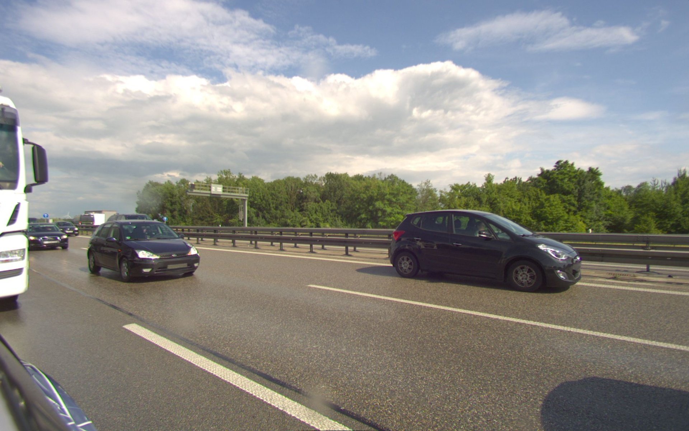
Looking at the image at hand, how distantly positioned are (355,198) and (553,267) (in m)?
44.3

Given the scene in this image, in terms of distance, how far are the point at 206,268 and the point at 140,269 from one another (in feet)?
7.62

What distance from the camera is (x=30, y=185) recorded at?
6281 mm

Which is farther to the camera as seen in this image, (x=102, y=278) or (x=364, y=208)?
(x=364, y=208)

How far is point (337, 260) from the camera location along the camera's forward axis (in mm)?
12231

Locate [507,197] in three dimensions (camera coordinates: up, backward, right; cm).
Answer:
(240, -5309, 2504)

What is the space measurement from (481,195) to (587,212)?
1390cm

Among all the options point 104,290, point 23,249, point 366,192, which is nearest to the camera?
point 23,249

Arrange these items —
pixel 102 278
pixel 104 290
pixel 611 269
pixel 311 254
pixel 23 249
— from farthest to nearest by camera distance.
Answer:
pixel 311 254 > pixel 611 269 > pixel 102 278 > pixel 104 290 > pixel 23 249

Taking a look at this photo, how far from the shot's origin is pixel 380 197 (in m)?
52.3

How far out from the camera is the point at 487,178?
2322 inches

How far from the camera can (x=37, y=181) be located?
20.9 ft

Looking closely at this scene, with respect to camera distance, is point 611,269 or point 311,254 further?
point 311,254

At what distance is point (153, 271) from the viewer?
28.7ft

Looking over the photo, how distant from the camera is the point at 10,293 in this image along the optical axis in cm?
593

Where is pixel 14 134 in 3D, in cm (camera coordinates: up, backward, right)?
(137, -633, -574)

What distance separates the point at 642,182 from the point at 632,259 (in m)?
77.8

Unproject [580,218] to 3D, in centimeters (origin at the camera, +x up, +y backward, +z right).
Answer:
(-55, -4532, 3047)

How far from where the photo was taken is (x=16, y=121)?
20.3 ft

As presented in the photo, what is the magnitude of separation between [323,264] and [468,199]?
150 ft

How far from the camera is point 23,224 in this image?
19.8 ft

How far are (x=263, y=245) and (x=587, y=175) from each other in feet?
164

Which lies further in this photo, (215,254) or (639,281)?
(215,254)
